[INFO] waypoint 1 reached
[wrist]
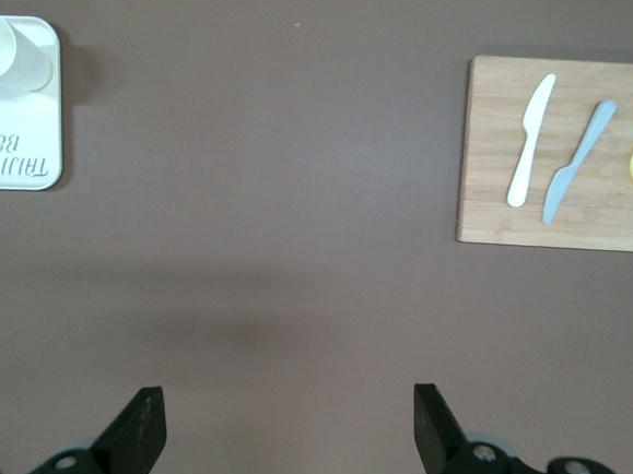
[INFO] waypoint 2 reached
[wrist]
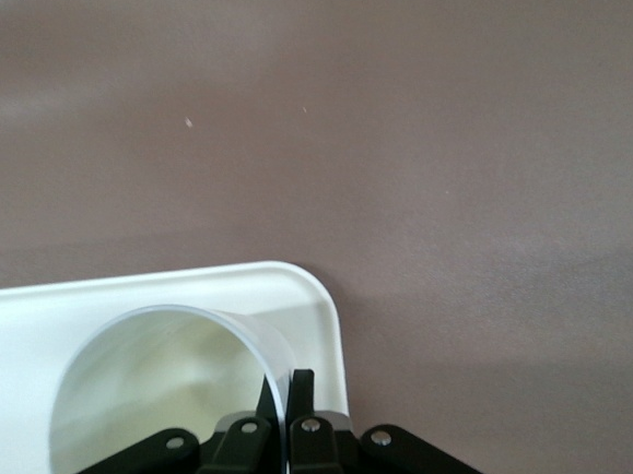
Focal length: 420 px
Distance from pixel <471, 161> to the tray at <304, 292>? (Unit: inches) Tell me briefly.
Approximately 4.4 in.
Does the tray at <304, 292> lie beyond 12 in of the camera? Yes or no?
No
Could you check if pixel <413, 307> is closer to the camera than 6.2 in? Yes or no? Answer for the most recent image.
No
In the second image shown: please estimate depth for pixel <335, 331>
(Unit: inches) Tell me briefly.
Maybe 8.1 in.
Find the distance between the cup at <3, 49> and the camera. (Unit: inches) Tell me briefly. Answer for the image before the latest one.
Depth: 19.5 in.
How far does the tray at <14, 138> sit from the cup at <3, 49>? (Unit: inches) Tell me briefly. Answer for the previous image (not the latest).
My estimate is 4.3 in.
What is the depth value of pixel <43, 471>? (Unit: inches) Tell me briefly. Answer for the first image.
Looks like 4.0 in.
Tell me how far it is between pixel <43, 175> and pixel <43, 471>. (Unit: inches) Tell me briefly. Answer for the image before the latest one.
About 22.0 in, straight-line.
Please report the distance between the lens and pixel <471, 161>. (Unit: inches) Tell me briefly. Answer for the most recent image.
It's roughly 8.8 in from the lens.
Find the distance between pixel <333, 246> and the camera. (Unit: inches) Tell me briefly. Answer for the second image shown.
Looks like 8.7 in.
